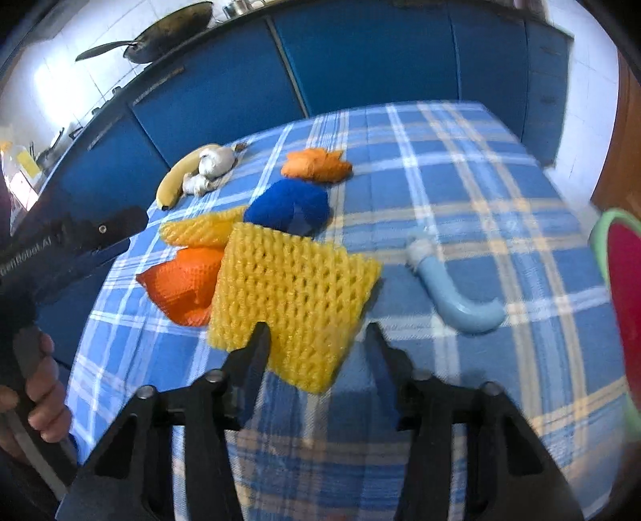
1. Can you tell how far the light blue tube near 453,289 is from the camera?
around 11.1 centimetres
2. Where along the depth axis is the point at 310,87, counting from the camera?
around 46.5 centimetres
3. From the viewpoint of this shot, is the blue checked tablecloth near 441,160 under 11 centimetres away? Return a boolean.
false
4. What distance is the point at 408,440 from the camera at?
around 8.9 centimetres
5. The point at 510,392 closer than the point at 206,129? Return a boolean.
true
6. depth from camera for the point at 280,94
around 46.7 centimetres
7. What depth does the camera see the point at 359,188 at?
around 19.9 centimetres
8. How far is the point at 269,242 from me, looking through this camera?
around 13.0 centimetres
